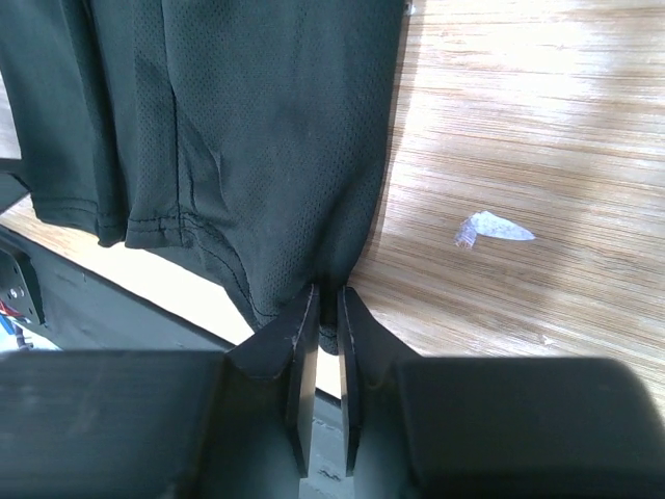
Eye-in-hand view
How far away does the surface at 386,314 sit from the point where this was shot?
14.7 cm
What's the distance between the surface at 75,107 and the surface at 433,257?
19.4 cm
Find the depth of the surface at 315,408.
19.1 cm
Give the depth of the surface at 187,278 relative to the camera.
21.7 cm
